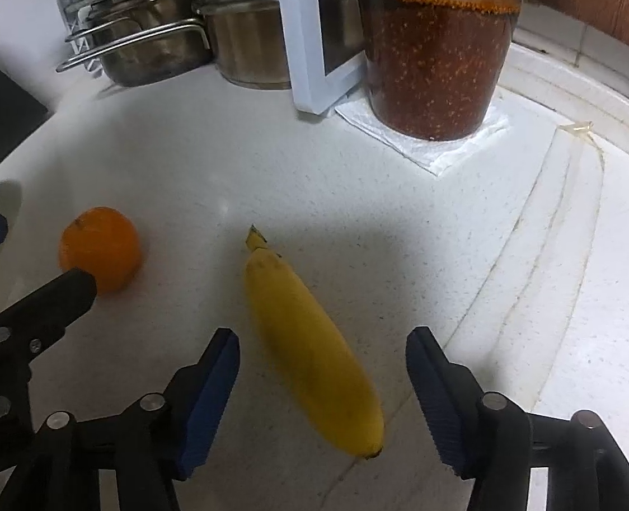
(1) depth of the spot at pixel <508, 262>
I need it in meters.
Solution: Depth: 0.157 metres.
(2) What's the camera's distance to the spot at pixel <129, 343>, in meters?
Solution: Around 0.149 metres.
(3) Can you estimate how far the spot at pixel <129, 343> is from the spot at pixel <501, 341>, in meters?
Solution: Best guess: 0.174 metres.
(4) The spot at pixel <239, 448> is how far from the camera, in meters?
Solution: That's 0.119 metres.
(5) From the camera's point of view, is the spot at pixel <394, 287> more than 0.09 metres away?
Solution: Yes.
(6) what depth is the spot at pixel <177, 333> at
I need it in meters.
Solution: 0.151 metres.
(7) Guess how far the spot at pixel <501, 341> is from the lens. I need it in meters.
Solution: 0.134 metres from the camera.
